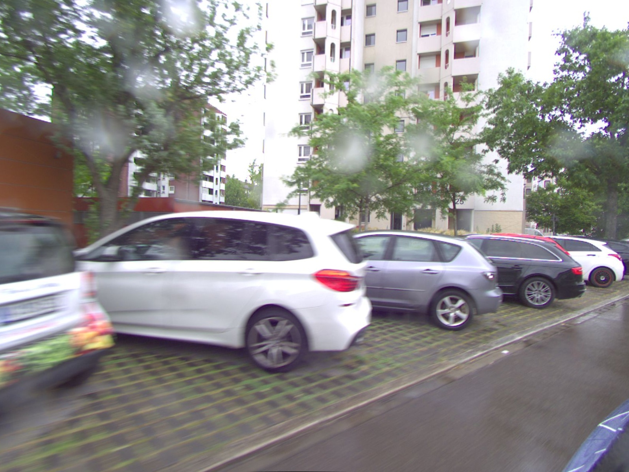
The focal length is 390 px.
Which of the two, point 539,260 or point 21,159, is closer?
point 539,260

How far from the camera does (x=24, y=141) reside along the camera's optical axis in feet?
30.5

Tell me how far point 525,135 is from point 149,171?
15.1 meters

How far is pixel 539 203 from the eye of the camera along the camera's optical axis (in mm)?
35848

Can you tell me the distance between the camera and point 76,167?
31.6ft

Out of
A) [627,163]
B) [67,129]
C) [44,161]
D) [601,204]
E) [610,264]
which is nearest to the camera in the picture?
[67,129]

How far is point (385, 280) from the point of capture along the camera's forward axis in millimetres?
6296

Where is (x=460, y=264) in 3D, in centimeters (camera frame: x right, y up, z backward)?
(224, -42, -613)

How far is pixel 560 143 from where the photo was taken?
628 inches

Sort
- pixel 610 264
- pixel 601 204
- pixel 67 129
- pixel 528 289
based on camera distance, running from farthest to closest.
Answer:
pixel 601 204 > pixel 610 264 > pixel 67 129 > pixel 528 289

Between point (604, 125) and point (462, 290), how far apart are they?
1773 centimetres

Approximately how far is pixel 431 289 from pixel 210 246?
11.6 ft

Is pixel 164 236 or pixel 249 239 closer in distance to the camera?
pixel 249 239

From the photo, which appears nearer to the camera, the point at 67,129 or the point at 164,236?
the point at 164,236

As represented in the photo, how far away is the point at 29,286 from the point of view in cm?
263

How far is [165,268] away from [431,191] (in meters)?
16.4

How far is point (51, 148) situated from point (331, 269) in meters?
9.58

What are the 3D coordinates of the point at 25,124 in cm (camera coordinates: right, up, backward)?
(-713, 264, -929)

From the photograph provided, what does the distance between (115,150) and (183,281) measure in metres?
6.90

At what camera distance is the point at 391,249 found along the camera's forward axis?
21.0ft

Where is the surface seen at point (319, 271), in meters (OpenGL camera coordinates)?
(0.04, -0.35, -3.99)

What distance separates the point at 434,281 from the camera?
6.16 m

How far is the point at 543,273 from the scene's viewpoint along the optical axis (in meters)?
8.51
